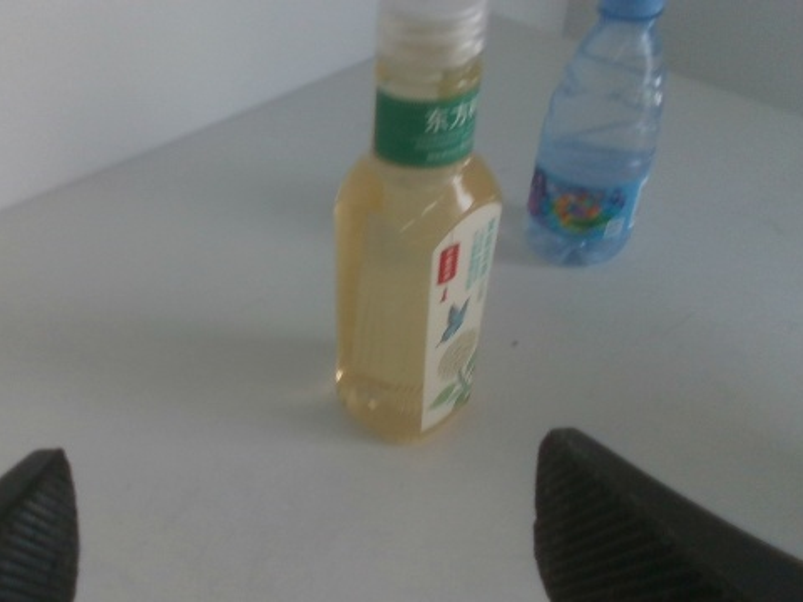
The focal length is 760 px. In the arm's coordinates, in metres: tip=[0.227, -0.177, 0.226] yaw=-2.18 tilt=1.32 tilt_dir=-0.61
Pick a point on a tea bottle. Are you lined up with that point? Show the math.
Tea bottle: pixel (412, 286)
Where the gripper would land if lowered straight down: below the picture
Offset right in the picture ≈ 0.047 m
Offset up in the picture ≈ 0.182 m
Picture right, in the arm's axes = (cos(yaw), sin(yaw)) = (cos(-2.18), sin(-2.18)) = (-0.572, -0.820)
Picture up, in the arm's axes = (-sin(yaw), cos(yaw)) = (0.820, -0.572)
Move = offset right × picture right + offset up × picture up = 0.047 × (-0.572, -0.820) + 0.182 × (0.820, -0.572) = (0.122, -0.143) m
Goal = tip + move = (0.227, -0.177) + (0.122, -0.143) = (0.349, -0.320) m
Length of the move = √(0.122² + (-0.143)²) = 0.188 m
Lined up (within 0.02 m)? 0.188 ≥ 0.02, so no
